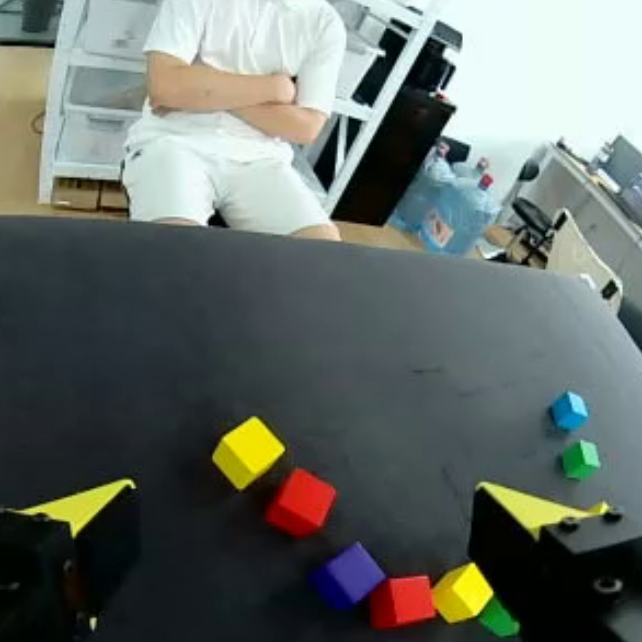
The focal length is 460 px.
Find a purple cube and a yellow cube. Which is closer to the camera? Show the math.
Purple cube: at (349, 575), depth ≈ 24.3 cm
Yellow cube: at (250, 448), depth ≈ 27.9 cm
Comparison: 24.3 < 27.9
Closer to the camera: purple cube
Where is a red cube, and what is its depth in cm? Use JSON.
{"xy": [305, 498], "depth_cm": 26.9}
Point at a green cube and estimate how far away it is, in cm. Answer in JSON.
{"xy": [581, 454], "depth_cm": 41.1}
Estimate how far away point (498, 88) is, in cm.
220.8
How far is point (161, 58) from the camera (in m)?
0.82
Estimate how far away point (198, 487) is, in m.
0.28
